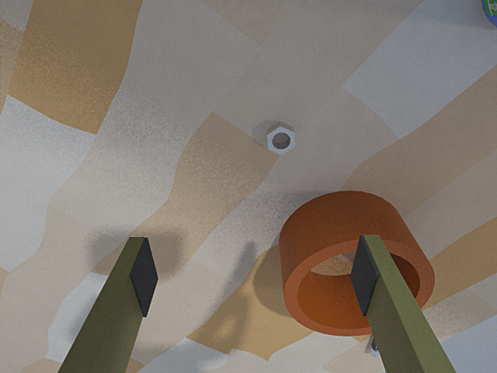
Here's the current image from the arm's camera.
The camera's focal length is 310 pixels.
To be in line with the roll of tape located at [335, 235], the fingertips should slide 48 millimeters right.
The side of the gripper that the nut located at [283, 145] is on is the right.
The scene depth at the nut located at [283, 145] is 191 millimeters.
